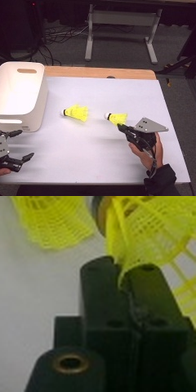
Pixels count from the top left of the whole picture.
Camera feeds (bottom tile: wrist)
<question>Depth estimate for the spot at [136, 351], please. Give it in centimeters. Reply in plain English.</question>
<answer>The spot at [136, 351] sits 8.4 cm from the camera.</answer>
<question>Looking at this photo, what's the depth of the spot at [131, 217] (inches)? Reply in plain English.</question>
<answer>From where the picture was taken, the spot at [131, 217] is about 5.2 in away.</answer>
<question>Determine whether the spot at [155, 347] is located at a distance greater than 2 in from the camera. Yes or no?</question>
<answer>Yes</answer>
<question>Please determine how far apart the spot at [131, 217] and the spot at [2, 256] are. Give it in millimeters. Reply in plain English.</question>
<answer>Taking depth into account, the spot at [131, 217] and the spot at [2, 256] are 153 mm apart.</answer>
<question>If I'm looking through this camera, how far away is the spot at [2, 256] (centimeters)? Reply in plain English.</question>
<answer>The spot at [2, 256] has a depth from the camera of 26.9 cm.</answer>
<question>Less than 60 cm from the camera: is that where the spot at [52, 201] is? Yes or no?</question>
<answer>Yes</answer>
